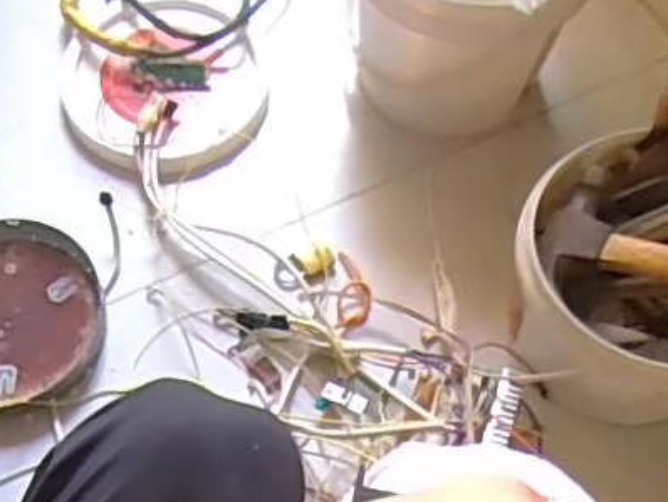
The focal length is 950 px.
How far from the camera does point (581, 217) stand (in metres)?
0.825

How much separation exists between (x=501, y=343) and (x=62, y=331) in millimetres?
422

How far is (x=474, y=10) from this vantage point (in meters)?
0.857

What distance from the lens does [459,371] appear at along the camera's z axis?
0.872m

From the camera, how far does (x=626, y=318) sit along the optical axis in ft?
3.058

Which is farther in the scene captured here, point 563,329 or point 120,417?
point 563,329

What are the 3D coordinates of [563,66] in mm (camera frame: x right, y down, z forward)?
(250, -200, 1111)

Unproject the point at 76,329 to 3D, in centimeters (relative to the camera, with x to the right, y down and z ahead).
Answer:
(-25.2, 7.6, 91.2)

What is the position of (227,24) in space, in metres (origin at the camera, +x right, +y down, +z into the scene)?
(-0.120, -0.248, 1.083)

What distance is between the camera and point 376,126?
1.051 meters

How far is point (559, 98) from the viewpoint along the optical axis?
1.098 m

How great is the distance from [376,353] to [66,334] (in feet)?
0.993

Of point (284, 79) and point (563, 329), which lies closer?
point (563, 329)

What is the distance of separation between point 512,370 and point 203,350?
285mm

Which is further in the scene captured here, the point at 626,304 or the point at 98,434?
the point at 626,304

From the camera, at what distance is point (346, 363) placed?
0.875 meters

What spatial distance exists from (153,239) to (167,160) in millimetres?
85

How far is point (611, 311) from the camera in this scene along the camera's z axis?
93.5cm

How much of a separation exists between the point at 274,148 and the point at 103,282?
0.760 feet

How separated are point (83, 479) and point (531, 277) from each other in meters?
0.468

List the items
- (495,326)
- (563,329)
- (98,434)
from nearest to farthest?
1. (98,434)
2. (563,329)
3. (495,326)

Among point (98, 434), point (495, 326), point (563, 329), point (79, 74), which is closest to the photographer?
point (98, 434)

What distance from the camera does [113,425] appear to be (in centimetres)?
44.6
